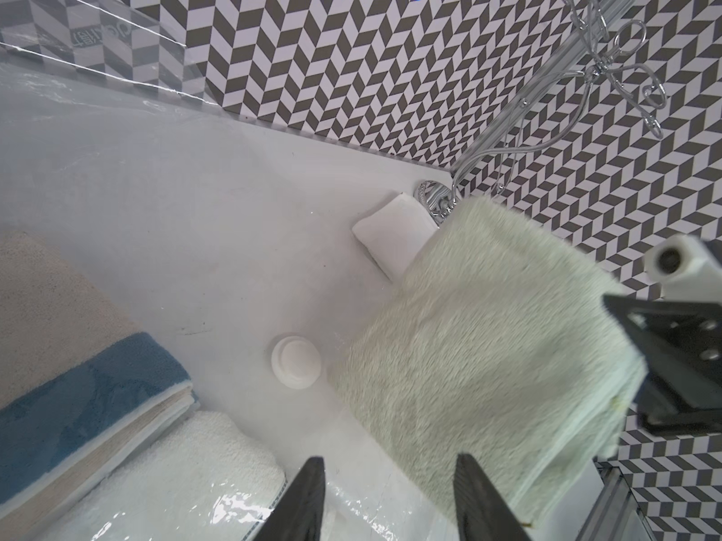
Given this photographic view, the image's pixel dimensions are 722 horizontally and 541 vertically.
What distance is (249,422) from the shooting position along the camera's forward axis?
0.284 metres

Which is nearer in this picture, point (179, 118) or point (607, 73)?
point (179, 118)

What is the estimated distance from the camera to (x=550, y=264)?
22.2cm

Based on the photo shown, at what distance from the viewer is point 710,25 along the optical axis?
0.479 metres

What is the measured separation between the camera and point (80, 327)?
236mm

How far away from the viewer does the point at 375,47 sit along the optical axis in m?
0.485

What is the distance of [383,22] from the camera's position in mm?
457

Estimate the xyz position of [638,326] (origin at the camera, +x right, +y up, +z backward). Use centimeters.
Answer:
(17.2, -3.3, -18.7)

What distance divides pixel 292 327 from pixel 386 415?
0.527ft

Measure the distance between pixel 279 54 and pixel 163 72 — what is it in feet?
0.502

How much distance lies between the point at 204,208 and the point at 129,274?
0.109 m

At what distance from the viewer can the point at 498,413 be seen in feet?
0.647

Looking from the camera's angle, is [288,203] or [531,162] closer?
[288,203]

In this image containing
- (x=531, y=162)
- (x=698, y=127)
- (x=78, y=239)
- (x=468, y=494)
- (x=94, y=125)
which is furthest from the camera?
(x=531, y=162)

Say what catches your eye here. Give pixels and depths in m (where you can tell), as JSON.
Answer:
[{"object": "blue-banded towel", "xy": [56, 422]}, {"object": "valve", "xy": [296, 360], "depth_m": 0.337}]

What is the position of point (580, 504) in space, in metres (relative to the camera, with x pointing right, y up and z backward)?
(0.357, -0.358, -0.483)

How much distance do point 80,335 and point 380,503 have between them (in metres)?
0.313

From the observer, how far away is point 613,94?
1.909ft
